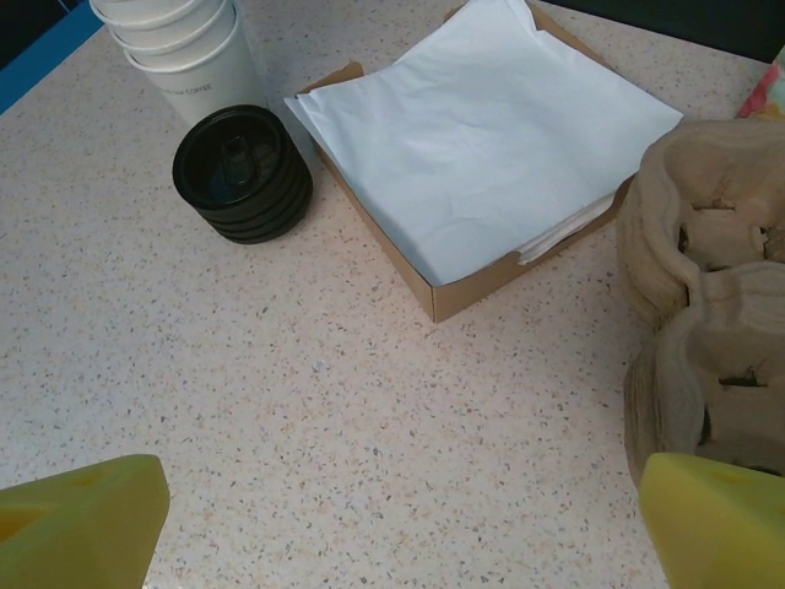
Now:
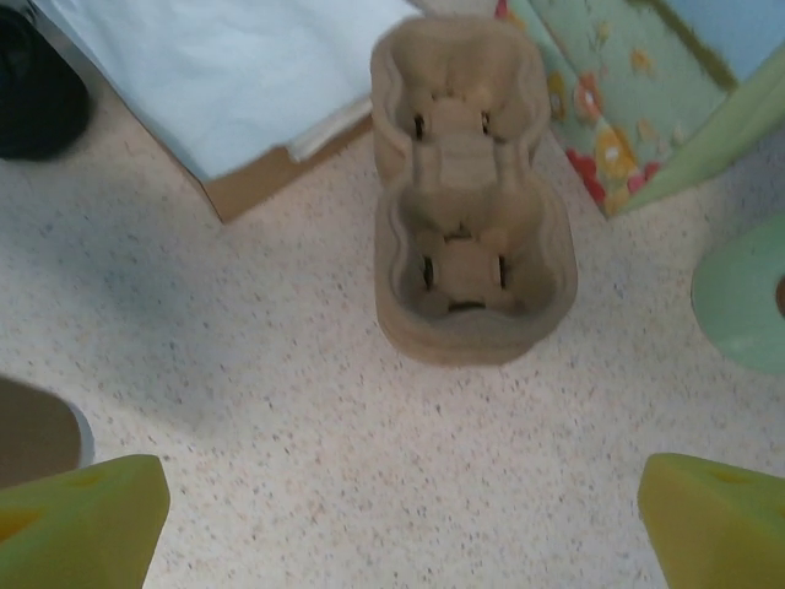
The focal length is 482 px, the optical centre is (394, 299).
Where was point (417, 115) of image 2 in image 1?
[681, 231]
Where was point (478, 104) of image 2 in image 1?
[754, 218]
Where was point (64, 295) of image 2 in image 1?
[273, 381]
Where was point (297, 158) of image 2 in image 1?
[524, 262]
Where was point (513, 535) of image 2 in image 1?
out of view
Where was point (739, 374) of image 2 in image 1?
out of view
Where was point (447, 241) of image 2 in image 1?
[724, 385]
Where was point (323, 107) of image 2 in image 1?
[557, 209]
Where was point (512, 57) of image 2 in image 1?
out of view
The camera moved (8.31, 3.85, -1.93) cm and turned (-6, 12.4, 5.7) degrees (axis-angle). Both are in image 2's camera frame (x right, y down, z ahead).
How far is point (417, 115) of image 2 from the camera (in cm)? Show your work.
In image 1: (681, 231)
Lens distortion: small
Corrected for the turn = (681, 231) rotated by (6, -12.4, -5.7) degrees = (549, 166)
Parallax in x = 549 - 417 = 132 px
Pixels from centre = 549 - 394 = 155 px
Depth = (focal length * move right - pixels from centre * move ahead) / parallax = (482 * 8.31 - 155 * (-1.93)) / 132 = (4005.42 - (-299.15)) / 132 = 4304.57 / 132 = 32.6 cm
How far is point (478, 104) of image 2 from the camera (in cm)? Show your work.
In image 1: (754, 218)
Lens distortion: small
Corrected for the turn = (754, 218) rotated by (6, -12.4, -5.7) degrees = (608, 151)
Parallax in x = 608 - 478 = 130 px
Pixels from centre = 608 - 394 = 214 px
Depth = (focal length * move right - pixels from centre * move ahead) / parallax = (482 * 8.31 - 214 * (-1.93)) / 130 = (4005.42 - (-413.02)) / 130 = 4418.44 / 130 = 34.0 cm
